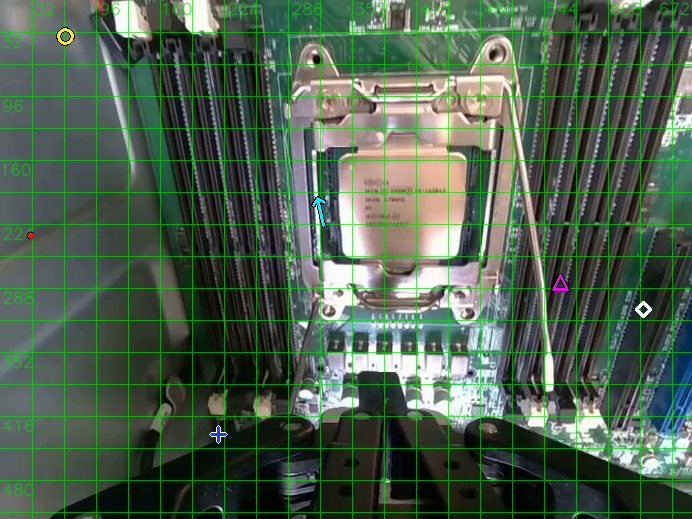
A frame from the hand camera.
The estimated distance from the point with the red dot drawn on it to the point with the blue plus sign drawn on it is 14.9 centimeters.
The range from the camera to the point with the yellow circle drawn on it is 11.8 centimeters.
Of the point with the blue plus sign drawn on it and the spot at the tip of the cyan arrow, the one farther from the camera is the point with the blue plus sign drawn on it.
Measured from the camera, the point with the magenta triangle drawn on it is 15.8 centimeters away.
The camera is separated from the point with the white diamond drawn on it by 16.1 centimeters.
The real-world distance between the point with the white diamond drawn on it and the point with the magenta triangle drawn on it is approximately 3.5 centimeters.
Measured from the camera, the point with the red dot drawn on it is 10.8 centimeters away.
